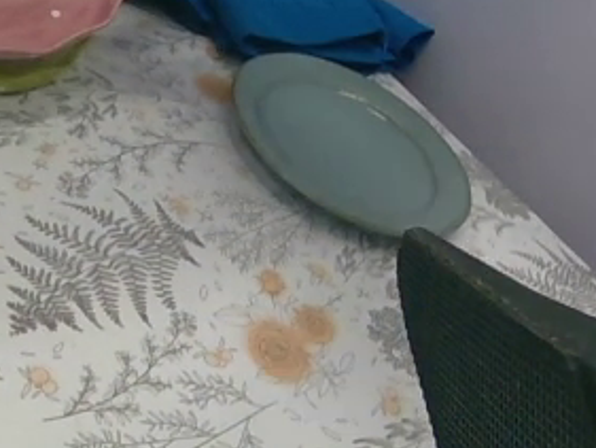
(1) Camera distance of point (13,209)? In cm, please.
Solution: Estimated at 48.8 centimeters.
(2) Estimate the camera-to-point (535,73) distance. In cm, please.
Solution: Depth: 81.8 centimeters.
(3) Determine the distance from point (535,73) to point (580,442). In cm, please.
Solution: Straight line: 77.4 centimeters.
